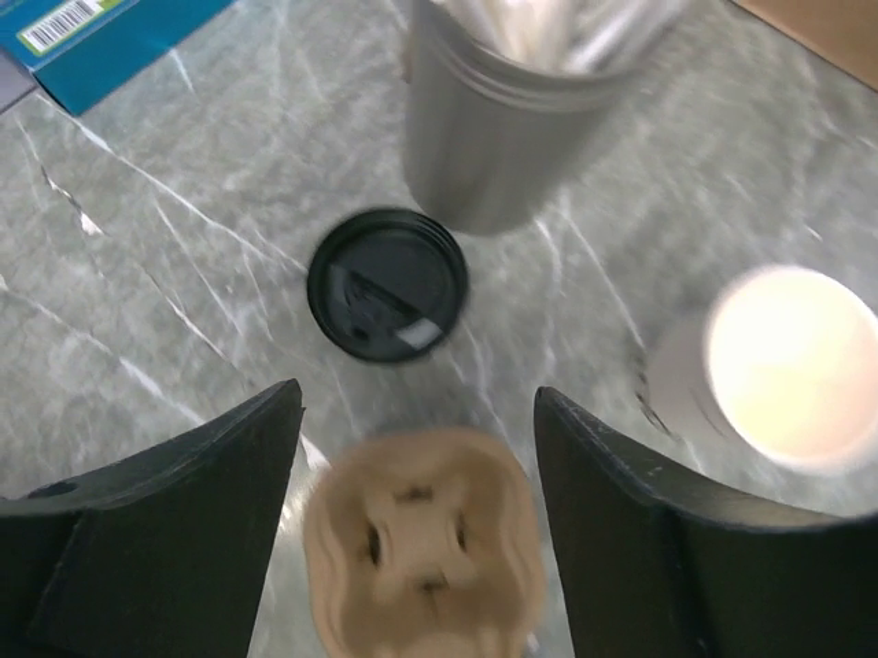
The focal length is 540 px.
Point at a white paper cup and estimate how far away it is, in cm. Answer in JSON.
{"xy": [773, 369], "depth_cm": 24.1}
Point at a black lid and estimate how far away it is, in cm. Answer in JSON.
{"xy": [388, 280], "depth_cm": 32.0}
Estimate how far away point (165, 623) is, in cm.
7.8
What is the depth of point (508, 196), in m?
0.29
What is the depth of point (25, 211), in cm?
32.0
